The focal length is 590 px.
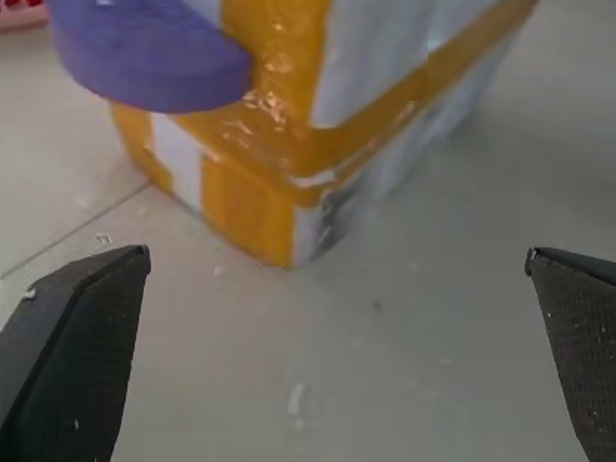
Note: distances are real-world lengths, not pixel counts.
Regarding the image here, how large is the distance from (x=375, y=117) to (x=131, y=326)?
0.677 feet

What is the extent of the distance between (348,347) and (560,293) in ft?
0.781

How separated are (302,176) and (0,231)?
200 mm

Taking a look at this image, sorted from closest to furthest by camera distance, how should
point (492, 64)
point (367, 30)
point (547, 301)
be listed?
point (547, 301) → point (367, 30) → point (492, 64)

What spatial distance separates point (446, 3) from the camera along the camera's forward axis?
10.46 inches

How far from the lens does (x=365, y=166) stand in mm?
307

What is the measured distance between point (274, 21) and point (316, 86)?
0.030 metres

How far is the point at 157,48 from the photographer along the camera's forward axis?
8.74 inches

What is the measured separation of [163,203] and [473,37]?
209mm

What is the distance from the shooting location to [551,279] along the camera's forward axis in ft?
0.311

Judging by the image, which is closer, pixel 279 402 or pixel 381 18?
pixel 381 18

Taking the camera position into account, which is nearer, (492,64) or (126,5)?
(126,5)

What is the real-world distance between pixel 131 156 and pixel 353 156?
0.166 metres

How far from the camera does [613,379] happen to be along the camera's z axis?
8.1 cm

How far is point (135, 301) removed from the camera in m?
0.095

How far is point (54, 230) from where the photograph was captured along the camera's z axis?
1.152 feet

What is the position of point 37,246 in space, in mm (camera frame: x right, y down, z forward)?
(-161, 9, 342)

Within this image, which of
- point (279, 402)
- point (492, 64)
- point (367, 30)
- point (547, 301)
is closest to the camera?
point (547, 301)

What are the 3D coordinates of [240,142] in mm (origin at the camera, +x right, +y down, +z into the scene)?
(-32, -42, 278)

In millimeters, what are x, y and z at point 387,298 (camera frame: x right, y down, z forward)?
(46, 39, 346)

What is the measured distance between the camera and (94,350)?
0.076 meters

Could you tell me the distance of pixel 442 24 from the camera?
27.6 centimetres

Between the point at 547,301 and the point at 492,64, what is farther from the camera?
the point at 492,64
